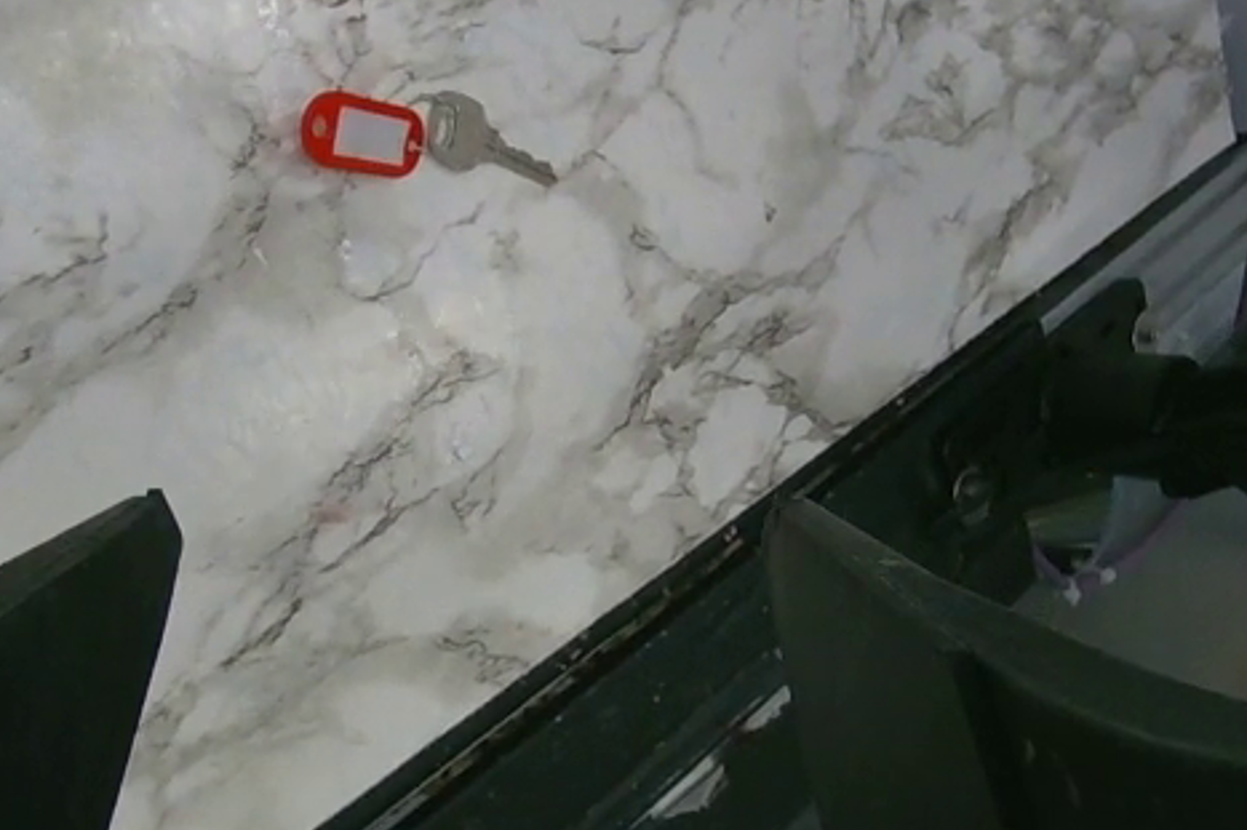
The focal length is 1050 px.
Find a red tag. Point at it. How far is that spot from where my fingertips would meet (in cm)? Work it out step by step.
Where the fingertips would meet: pixel (466, 526), depth ≈ 14.9 cm
Red tag: pixel (353, 134), depth ≈ 31.3 cm
Ahead = object depth - fingertip depth = 31.3 - 14.9 = 16.4 cm
Right of the fingertips ≈ -4.1 cm
Down from the fingertips ≈ -9.7 cm
Total distance = √(ahead² + right² + down²) = √(16.4² + (-4.1)² + (-9.7)²) = 19.5 cm
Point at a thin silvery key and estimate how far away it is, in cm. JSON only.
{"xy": [460, 134], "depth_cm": 34.3}
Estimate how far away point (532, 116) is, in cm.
36.0
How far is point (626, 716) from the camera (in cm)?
40.8
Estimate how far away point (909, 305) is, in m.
0.485
